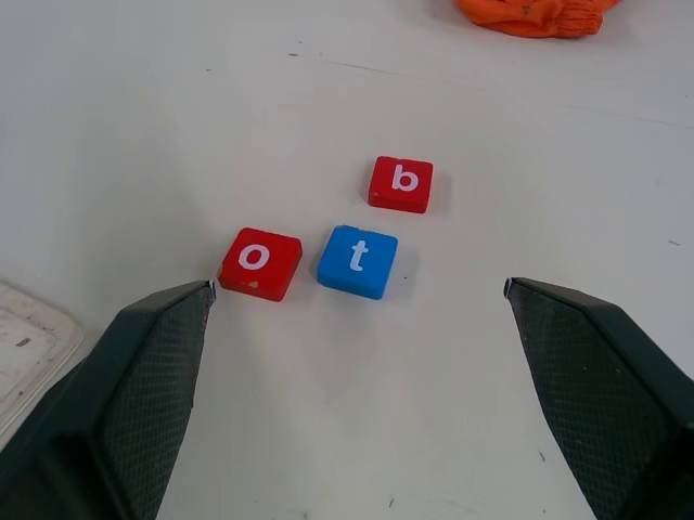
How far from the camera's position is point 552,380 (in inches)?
3.31

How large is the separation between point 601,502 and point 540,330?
0.03m

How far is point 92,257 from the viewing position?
0.723ft

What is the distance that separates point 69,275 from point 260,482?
0.14 m

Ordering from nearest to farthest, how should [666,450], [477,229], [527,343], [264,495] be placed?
1. [666,450]
2. [527,343]
3. [264,495]
4. [477,229]

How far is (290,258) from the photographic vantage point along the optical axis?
202 millimetres

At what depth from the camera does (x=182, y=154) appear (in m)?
0.27

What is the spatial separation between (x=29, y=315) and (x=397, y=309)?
16.9 cm

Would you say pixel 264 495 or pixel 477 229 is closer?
pixel 264 495

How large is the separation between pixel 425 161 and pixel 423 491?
163 mm

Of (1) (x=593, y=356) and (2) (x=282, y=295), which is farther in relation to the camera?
(2) (x=282, y=295)

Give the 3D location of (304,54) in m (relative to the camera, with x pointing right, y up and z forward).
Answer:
(-0.028, 0.158, 0.328)

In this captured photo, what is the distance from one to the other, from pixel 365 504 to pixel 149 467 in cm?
10.4

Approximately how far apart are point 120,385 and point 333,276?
0.14 meters

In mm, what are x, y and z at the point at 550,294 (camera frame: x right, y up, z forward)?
(42, -7, 86)

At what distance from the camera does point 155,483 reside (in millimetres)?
71

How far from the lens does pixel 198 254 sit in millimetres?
219

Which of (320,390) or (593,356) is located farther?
(320,390)

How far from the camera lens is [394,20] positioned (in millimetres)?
351

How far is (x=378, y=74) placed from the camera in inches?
12.03

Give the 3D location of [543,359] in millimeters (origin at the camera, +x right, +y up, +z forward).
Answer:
(42, -21, 88)

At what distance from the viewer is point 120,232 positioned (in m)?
0.23

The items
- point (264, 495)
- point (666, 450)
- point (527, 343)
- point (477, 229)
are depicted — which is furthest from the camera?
point (477, 229)
